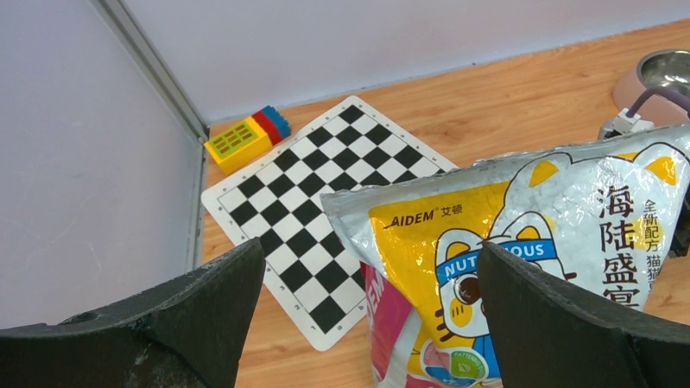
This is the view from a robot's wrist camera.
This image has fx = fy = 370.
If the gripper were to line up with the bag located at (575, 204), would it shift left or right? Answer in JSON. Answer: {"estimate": "right"}
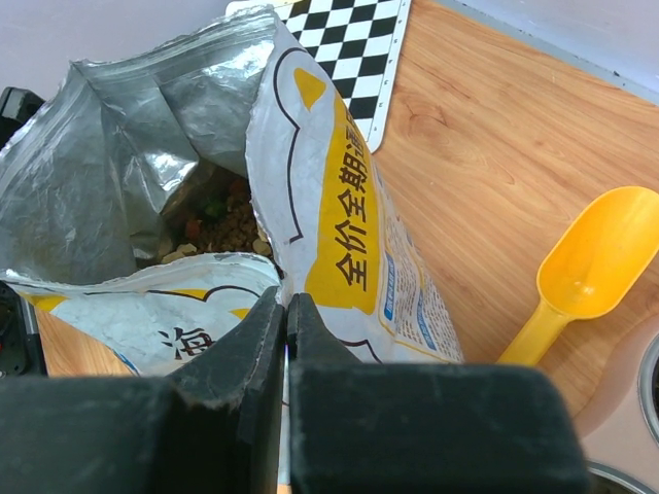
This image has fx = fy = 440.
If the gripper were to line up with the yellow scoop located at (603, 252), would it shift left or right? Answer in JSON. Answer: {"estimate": "right"}
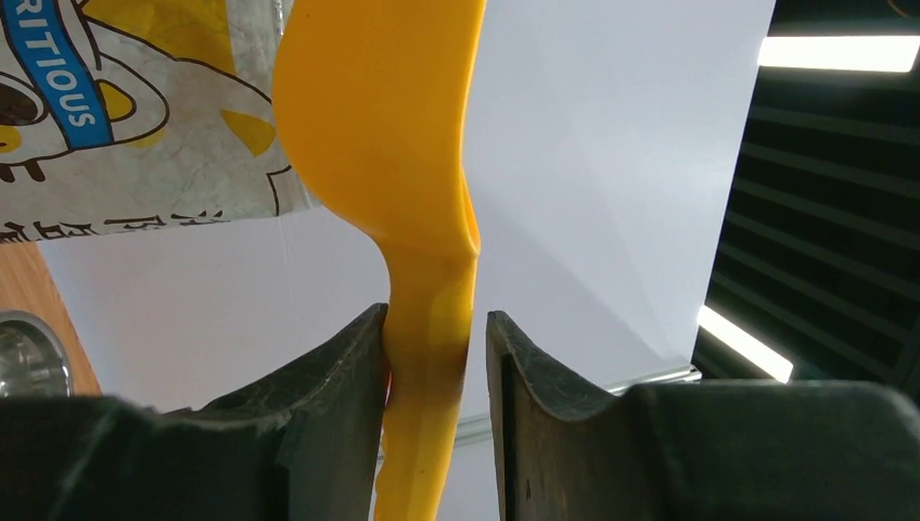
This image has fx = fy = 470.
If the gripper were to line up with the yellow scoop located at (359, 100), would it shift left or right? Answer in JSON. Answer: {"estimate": "left"}
